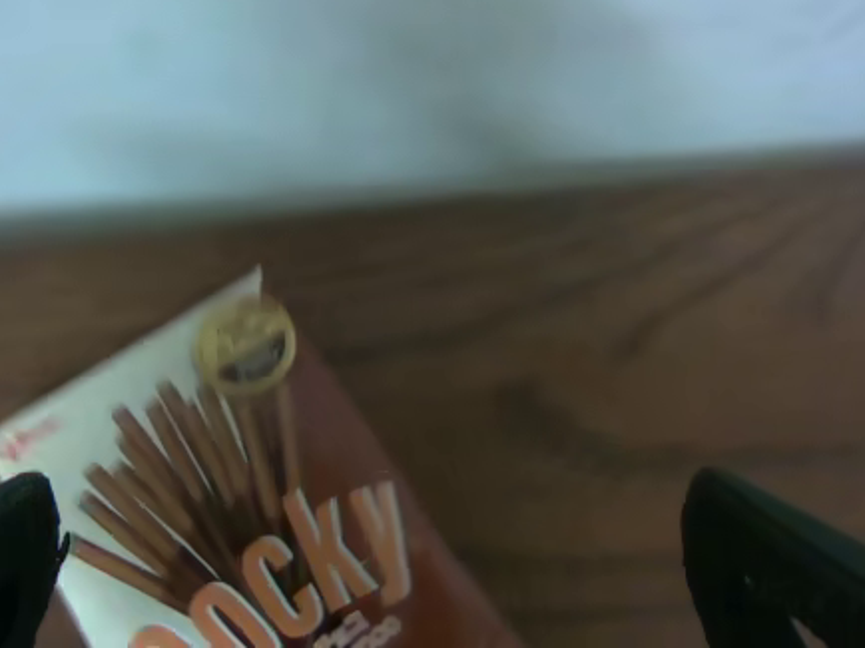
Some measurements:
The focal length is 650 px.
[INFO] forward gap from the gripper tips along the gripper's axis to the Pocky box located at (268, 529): 3 cm
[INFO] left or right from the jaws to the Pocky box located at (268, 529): left
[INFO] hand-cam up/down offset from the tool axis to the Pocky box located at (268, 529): down 3 cm
